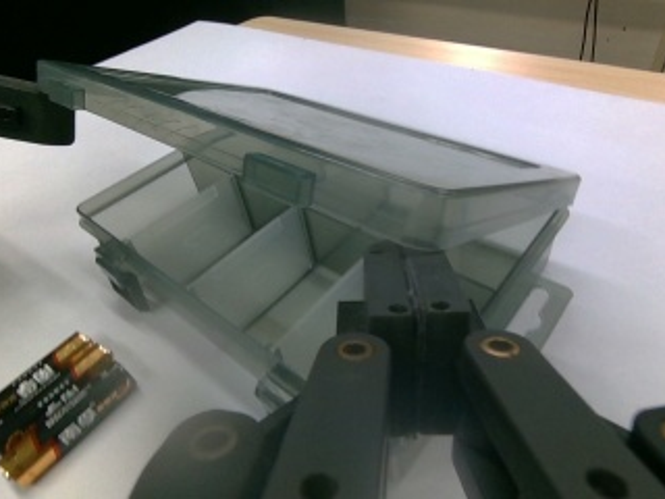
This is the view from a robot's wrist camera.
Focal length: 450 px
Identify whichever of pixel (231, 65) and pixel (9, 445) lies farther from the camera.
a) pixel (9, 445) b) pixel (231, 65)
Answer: b
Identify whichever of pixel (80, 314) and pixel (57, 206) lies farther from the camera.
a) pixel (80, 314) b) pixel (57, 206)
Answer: b
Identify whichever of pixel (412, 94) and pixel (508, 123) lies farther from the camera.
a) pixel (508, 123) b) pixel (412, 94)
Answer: b
